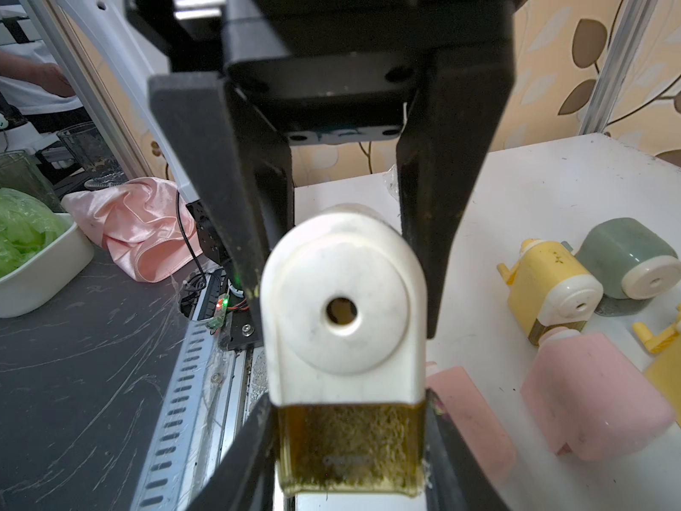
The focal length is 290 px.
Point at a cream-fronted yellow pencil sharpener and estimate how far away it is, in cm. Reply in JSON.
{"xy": [556, 293], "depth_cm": 25.8}
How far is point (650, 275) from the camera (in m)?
0.27
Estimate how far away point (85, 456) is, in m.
0.27
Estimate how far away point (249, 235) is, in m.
0.09
